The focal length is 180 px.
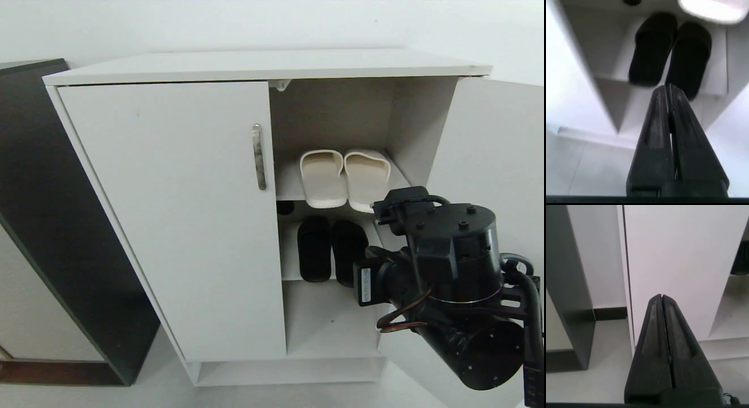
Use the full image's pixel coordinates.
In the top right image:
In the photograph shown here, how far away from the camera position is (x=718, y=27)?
1.442 feet

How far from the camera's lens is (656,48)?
0.408m

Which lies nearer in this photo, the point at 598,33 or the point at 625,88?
the point at 598,33

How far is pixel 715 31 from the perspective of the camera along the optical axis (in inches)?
17.15

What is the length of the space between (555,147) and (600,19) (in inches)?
22.25

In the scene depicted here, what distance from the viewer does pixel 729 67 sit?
15.38 inches

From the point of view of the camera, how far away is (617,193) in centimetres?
69.6

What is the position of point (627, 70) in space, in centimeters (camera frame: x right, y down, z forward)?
(-4.3, -6.9, 41.8)

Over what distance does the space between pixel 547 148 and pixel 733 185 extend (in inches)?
30.12

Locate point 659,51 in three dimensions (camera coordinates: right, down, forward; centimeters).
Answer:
(2.6, -11.0, 40.6)

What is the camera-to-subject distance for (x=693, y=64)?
0.384 meters

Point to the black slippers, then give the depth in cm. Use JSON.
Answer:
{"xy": [652, 50], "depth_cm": 40.7}

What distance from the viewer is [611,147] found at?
771mm

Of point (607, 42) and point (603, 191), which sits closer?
point (607, 42)

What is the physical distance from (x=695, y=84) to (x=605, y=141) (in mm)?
522

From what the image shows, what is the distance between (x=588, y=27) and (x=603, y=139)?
465mm

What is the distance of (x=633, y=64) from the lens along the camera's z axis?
1.327 feet
